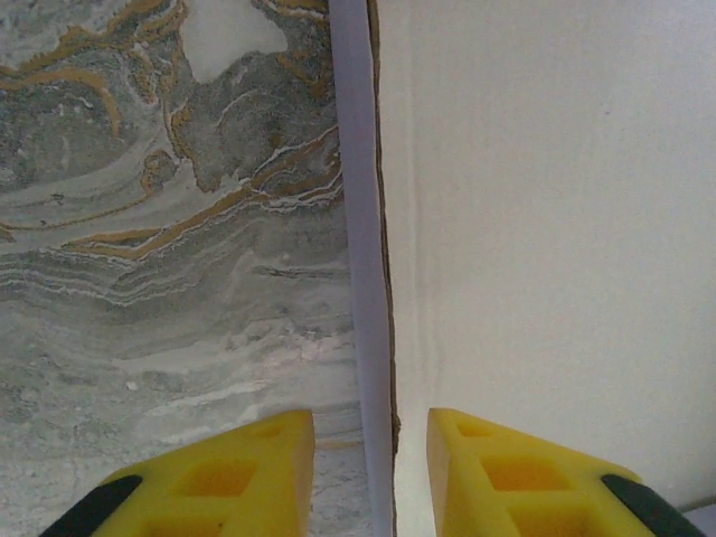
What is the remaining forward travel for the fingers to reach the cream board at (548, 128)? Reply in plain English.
Along the tool axis, the cream board at (548, 128) sits beyond the tool tip by 2.0 in.

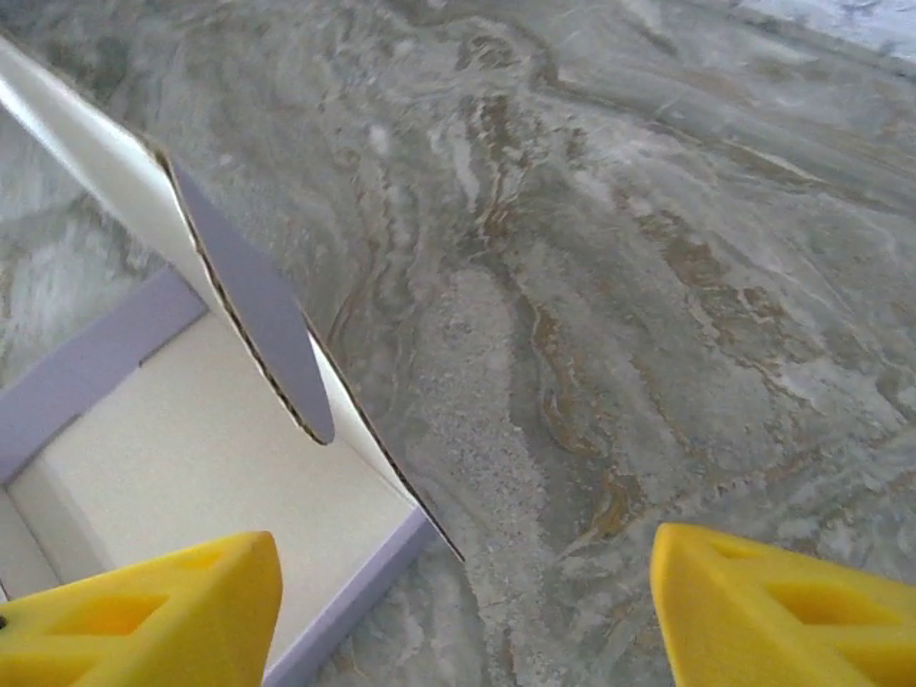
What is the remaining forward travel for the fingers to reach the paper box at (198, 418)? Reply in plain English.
Along the tool axis, the paper box at (198, 418) sits beyond the tool tip by 7.3 in.

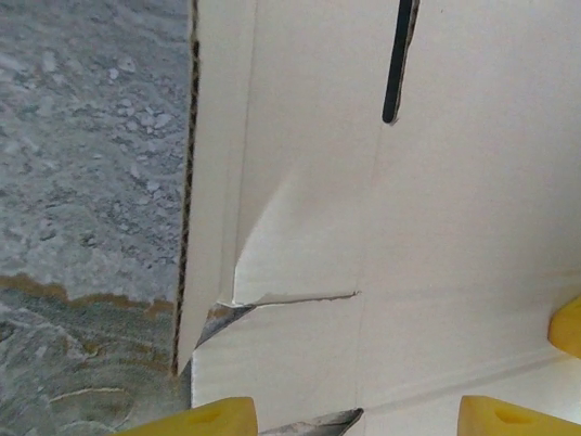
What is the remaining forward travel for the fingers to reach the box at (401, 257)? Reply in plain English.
Along the tool axis, the box at (401, 257) sits beyond the tool tip by 2.3 in.

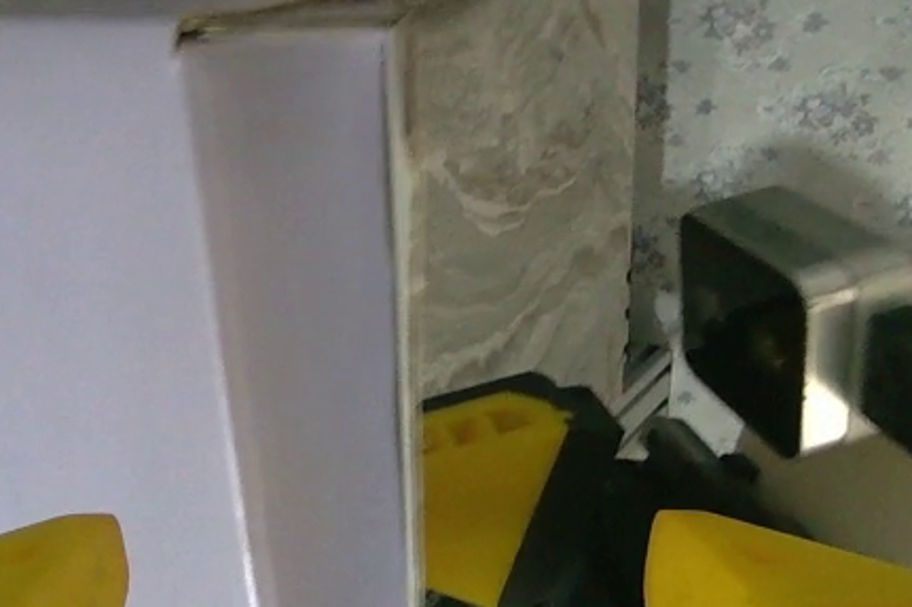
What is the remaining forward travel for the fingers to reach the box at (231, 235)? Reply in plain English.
Along the tool axis, the box at (231, 235) sits beyond the tool tip by 1.4 in.

